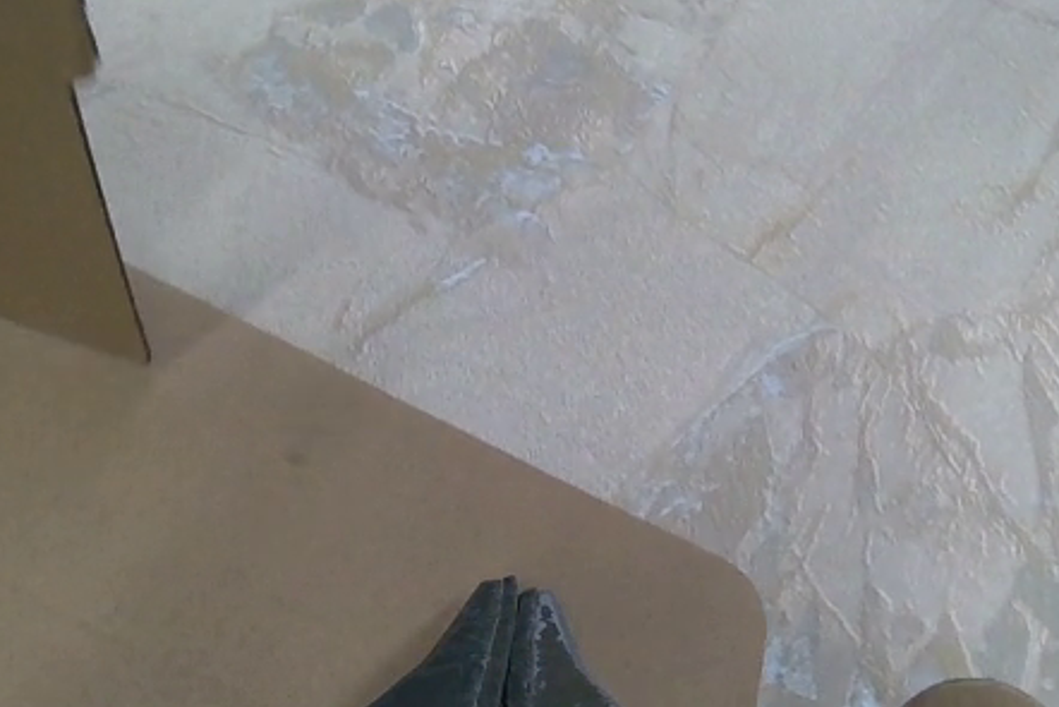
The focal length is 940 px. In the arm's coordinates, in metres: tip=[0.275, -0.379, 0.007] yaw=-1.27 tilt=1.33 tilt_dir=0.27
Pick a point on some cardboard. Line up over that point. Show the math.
Cardboard: at (80, 566)
Going straight down, the gripper lands at: (516, 620)
Error right in the image ≈ -0.067 m
Error up in the image ≈ 0.003 m
Image right, in the arm's axes = (cos(yaw), sin(yaw)) = (cos(-1.27), sin(-1.27)) = (0.296, -0.955)
Image up, in the arm's axes = (-sin(yaw), cos(yaw)) = (0.955, 0.296)
Move = error right × image right + error up × image up = -0.067 × (0.296, -0.955) + 0.003 × (0.955, 0.296) = (-0.017, 0.065) m
Target = tip + move = (0.275, -0.379) + (-0.017, 0.065) = (0.258, -0.314) m
Length of the move = √((-0.017)² + 0.065²) = 0.067 m
Lined up to begin with (within 0.02 m)? 0.067 ≥ 0.02, so no
